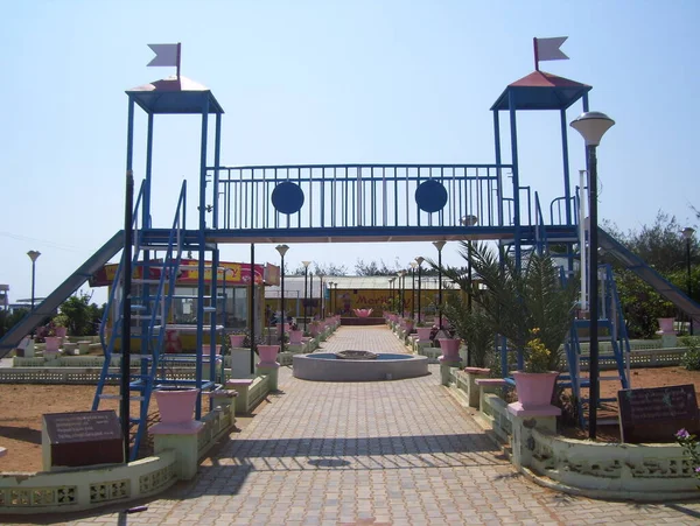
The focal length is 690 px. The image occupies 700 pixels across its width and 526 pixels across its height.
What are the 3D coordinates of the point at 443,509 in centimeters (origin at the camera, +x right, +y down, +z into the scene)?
(94, 246, 688)

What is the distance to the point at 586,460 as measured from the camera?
23.4 feet

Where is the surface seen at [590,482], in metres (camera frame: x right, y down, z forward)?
(2.46, 2.24, 7.03)

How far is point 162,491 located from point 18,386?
11055mm

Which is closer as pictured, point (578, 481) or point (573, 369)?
point (578, 481)

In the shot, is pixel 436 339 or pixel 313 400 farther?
pixel 436 339

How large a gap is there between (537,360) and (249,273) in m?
20.6

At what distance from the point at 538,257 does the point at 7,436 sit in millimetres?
8382

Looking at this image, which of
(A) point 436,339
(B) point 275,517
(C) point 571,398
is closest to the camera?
(B) point 275,517

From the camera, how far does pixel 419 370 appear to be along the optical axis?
19.2 meters

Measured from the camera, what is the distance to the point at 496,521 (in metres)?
6.40

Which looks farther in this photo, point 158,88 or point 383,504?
point 158,88

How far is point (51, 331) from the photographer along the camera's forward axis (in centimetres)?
2648

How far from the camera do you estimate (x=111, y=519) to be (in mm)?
6539

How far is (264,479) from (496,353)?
24.3 ft

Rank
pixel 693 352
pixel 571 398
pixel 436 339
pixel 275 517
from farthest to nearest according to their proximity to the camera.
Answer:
pixel 436 339
pixel 693 352
pixel 571 398
pixel 275 517

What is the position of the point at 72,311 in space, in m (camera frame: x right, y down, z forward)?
(-13.42, 2.37, 33.31)

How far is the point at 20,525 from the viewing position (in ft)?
21.1

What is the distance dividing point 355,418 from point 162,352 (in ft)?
11.8

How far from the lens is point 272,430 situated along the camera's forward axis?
36.7 feet

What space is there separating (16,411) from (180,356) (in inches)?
166

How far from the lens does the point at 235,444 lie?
10.1 metres

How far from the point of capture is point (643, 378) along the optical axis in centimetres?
1633
